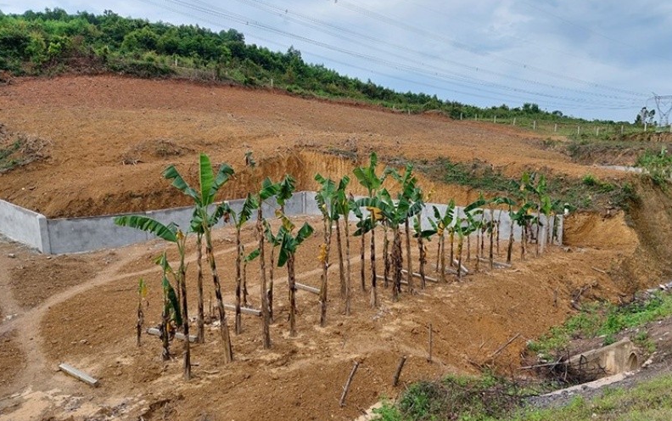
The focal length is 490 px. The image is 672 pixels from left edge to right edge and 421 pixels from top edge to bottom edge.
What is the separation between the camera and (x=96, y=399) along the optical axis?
7.95 metres

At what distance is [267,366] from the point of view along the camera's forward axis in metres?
8.65

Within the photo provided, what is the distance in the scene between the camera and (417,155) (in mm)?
23205

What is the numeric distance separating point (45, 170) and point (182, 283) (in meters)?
14.9

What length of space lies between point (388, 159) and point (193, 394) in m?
16.7

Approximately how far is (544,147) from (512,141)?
238 cm

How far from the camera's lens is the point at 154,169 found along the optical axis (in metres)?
20.3

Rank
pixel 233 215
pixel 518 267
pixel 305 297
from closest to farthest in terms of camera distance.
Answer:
pixel 233 215, pixel 305 297, pixel 518 267

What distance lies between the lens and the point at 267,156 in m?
23.1

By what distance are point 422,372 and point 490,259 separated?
659 cm

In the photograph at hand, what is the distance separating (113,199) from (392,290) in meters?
11.5

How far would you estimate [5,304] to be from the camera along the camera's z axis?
39.1ft

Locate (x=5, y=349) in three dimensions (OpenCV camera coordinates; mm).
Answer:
(-6606, 2773, 9756)

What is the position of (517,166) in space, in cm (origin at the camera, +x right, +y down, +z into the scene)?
(779, -188, 2100)

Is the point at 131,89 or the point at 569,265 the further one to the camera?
the point at 131,89

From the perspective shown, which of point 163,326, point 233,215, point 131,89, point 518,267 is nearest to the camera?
point 163,326

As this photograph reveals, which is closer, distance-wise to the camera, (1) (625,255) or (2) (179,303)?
(2) (179,303)

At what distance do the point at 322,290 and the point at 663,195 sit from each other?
1704 centimetres

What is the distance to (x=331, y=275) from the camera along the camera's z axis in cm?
1406

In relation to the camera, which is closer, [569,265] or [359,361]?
[359,361]

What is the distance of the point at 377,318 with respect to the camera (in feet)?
35.7

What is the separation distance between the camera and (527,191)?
693 inches

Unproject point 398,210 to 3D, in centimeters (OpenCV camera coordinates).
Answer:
(152, -1, 1188)
